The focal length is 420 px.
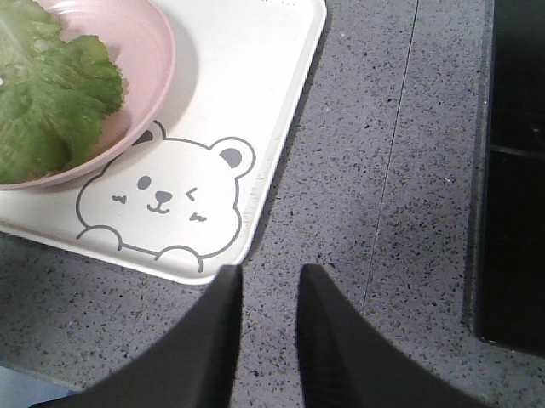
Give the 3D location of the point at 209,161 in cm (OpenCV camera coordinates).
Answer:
(-4.5, -2.1, 29.2)

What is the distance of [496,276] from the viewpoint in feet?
0.800

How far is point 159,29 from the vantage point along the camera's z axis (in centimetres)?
33.0

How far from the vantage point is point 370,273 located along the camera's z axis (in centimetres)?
25.2

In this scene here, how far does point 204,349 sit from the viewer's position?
7.3 centimetres

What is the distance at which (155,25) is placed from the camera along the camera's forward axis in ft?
1.098

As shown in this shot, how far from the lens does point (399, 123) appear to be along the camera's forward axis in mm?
301

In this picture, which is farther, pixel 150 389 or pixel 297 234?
pixel 297 234

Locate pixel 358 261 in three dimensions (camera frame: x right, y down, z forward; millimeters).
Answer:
(51, 43, 256)

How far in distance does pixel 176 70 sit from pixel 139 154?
0.265ft

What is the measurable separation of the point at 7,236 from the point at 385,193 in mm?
249

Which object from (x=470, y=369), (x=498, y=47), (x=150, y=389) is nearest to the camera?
(x=150, y=389)

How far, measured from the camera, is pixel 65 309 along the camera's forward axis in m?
0.250

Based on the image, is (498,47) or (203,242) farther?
(498,47)

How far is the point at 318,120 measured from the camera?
30.6 cm

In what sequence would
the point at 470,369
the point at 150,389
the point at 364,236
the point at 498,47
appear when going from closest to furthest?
the point at 150,389, the point at 470,369, the point at 364,236, the point at 498,47

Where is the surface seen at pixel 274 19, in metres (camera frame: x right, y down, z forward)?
(0.001, -0.145, 0.357)

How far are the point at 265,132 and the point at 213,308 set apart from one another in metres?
0.223

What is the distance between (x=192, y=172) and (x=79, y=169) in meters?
0.071

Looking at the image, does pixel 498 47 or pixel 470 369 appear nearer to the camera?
pixel 470 369

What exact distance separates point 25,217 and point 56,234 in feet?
0.088

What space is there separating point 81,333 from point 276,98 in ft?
0.668

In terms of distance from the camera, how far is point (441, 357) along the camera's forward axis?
0.229 meters
